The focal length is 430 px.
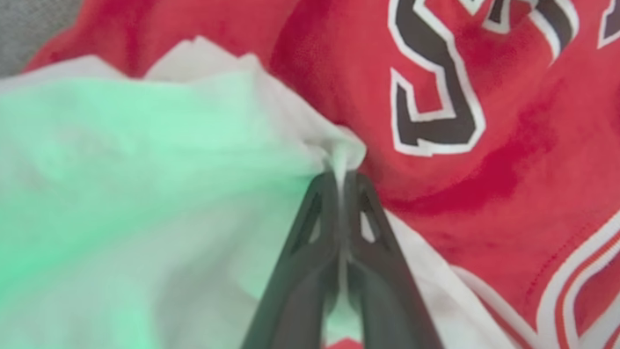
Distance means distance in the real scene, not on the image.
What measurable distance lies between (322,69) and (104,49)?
0.164ft

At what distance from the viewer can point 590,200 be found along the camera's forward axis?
0.139 meters

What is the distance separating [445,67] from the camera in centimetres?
11.2

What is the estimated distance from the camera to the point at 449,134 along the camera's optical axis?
11.5 centimetres

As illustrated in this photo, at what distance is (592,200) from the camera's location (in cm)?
13.9

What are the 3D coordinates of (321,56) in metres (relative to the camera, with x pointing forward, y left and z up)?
(0.105, -0.003, 0.029)

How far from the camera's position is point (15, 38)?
9.8 cm

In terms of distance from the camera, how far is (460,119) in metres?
0.114

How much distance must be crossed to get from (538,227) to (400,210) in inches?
1.98

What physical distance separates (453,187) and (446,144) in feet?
0.056

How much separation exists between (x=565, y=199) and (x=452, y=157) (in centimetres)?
4.8

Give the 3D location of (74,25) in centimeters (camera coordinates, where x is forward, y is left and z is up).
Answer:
(9.7, 5.3, 3.3)

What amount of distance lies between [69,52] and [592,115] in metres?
0.148

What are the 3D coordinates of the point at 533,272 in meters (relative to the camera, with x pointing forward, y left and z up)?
(0.148, -0.077, -0.034)

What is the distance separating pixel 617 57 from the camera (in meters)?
0.129

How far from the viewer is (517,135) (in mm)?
128

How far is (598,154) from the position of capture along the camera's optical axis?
13.3 centimetres

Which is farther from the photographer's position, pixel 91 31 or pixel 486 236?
pixel 486 236

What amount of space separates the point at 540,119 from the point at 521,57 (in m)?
0.026
